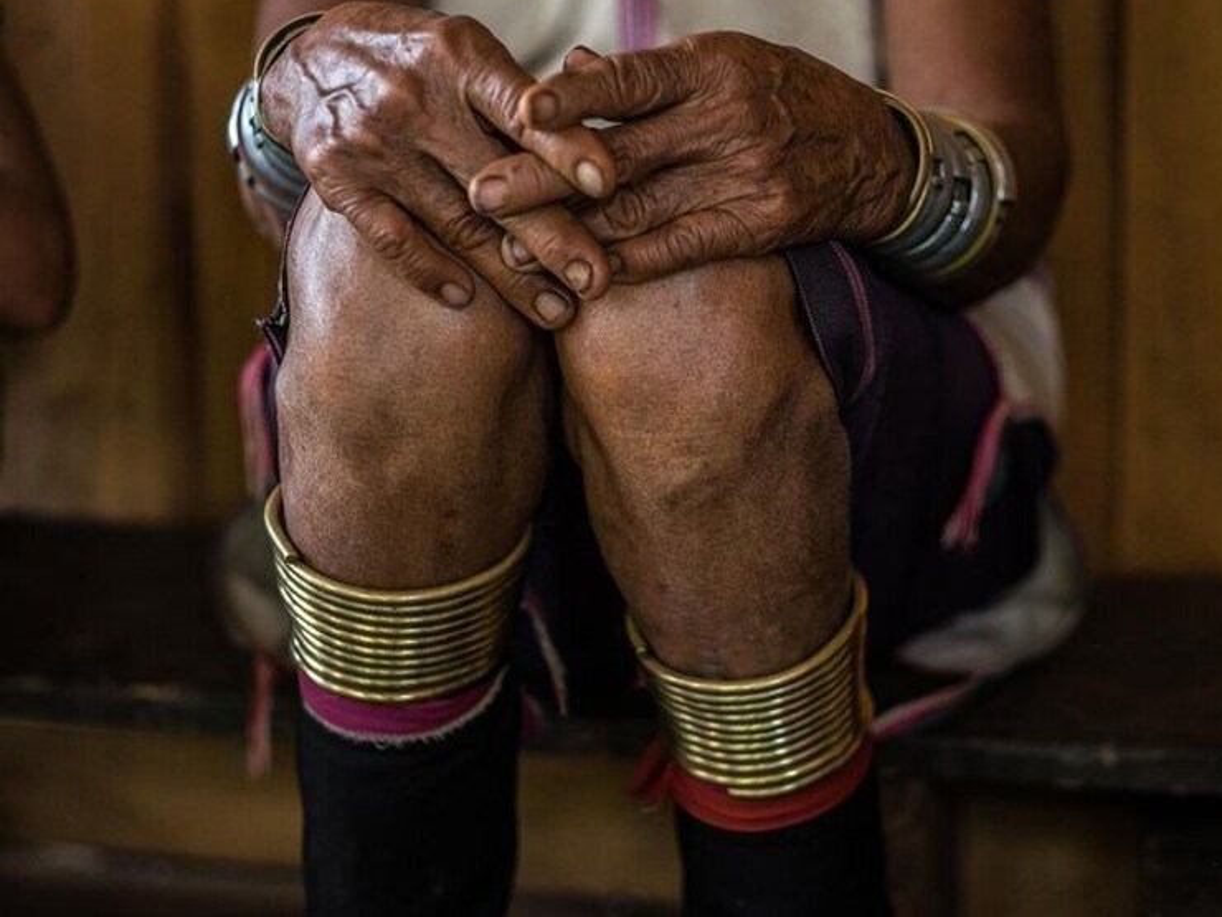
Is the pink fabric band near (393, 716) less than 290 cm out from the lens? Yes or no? Yes.
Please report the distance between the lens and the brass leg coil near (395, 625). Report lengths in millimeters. Around 1302 mm.
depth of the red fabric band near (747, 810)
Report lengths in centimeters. Around 133.6 cm.
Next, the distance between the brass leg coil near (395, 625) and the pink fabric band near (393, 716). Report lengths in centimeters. Around 5.0 cm.
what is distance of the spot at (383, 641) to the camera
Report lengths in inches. Around 51.4 in.
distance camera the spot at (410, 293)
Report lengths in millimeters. Around 1246 mm.
